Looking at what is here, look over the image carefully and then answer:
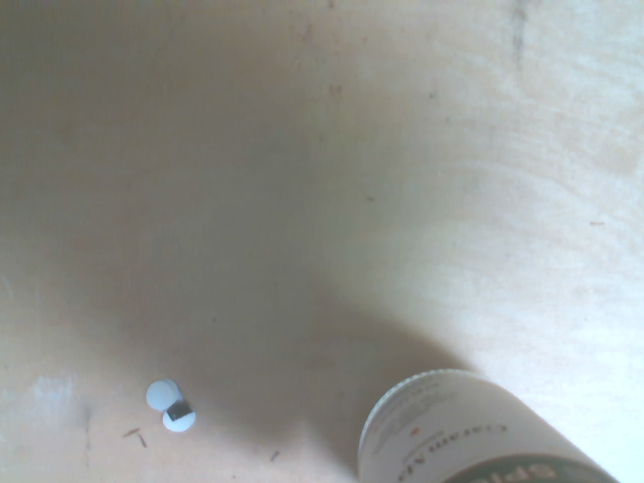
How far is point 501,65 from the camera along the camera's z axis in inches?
6.76

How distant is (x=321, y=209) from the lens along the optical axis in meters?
0.174

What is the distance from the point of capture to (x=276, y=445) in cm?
17.8

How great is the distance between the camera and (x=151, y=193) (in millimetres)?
173

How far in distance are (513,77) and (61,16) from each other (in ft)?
0.413

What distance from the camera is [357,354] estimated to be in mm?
177

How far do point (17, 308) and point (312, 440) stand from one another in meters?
0.092

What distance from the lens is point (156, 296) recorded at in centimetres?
17.5

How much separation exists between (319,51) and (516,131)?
6.0 centimetres

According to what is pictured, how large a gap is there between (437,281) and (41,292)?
4.43 inches

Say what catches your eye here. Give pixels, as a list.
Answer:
- jar (472,434)

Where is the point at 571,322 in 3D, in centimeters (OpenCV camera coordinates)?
(7.1, 2.5, 17.7)

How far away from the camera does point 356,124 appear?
17.2cm

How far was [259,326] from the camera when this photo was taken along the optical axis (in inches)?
6.92

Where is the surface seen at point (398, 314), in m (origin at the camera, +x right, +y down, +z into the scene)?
(0.022, 0.023, 0.176)
